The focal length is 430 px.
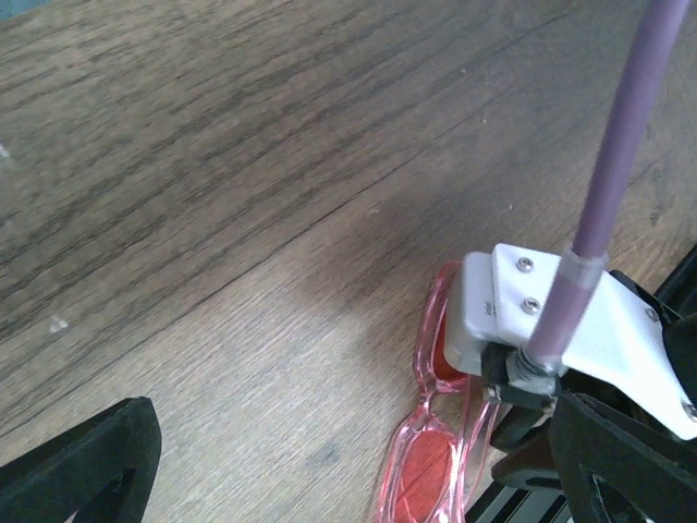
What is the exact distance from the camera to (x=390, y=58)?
0.203m

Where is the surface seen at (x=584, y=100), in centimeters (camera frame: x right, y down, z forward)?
(14.3, -10.1, 26.1)

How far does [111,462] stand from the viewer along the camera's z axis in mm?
77

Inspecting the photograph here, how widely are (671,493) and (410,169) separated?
0.169 meters

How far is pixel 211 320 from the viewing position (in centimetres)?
17.2

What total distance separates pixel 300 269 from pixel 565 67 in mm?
204

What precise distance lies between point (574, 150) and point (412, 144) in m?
0.118

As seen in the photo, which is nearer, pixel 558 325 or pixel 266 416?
pixel 558 325

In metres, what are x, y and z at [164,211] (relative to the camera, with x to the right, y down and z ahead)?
(-0.072, -0.020, 0.163)

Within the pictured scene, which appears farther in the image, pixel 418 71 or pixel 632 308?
pixel 418 71

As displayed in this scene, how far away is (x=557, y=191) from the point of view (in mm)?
253

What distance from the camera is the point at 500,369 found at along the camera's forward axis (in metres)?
0.131

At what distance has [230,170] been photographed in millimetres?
173

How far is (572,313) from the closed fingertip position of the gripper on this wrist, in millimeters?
61

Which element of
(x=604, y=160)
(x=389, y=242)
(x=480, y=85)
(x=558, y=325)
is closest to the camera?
(x=604, y=160)

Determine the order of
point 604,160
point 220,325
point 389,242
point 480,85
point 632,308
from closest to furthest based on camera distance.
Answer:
point 604,160 < point 632,308 < point 220,325 < point 389,242 < point 480,85

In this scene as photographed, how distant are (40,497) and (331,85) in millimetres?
176

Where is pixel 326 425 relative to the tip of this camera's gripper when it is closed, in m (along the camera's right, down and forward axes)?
(-0.013, 0.038, 0.099)

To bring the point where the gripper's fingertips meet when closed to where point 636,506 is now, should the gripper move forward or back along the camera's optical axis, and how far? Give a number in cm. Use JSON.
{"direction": "back", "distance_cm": 2.6}

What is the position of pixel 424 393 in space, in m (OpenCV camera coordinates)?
(0.036, 0.065, 0.217)

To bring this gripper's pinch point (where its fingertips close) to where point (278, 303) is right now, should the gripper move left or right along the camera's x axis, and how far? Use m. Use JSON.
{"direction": "left", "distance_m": 0.033}

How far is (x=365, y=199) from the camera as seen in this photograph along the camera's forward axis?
199mm

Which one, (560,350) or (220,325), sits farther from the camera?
(220,325)

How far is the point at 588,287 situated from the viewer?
10.2 centimetres

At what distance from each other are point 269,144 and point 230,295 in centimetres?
6.5

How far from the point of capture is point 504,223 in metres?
0.236

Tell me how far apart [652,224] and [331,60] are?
0.821 feet
